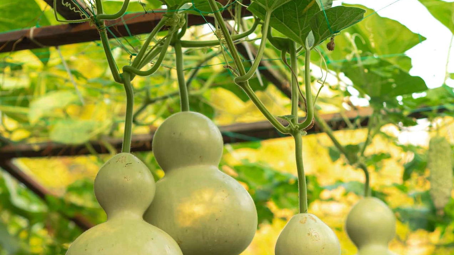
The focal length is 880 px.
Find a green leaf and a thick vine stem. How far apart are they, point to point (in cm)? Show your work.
Green leaf: at (310, 19), depth ≈ 113.7 cm
Thick vine stem: at (300, 171), depth ≈ 109.6 cm
Gap in the image plane ≈ 19.8 cm
Depth gap = 113.7 - 109.6 = 4.1 cm
Distance = √(gap in the image plane² + depth gap²) = √(19.8² + 4.1²) = 20.2 cm
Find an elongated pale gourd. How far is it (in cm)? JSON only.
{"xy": [123, 250], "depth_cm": 102.4}
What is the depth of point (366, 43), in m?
1.630
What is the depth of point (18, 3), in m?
1.554
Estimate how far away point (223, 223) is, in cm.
110.4
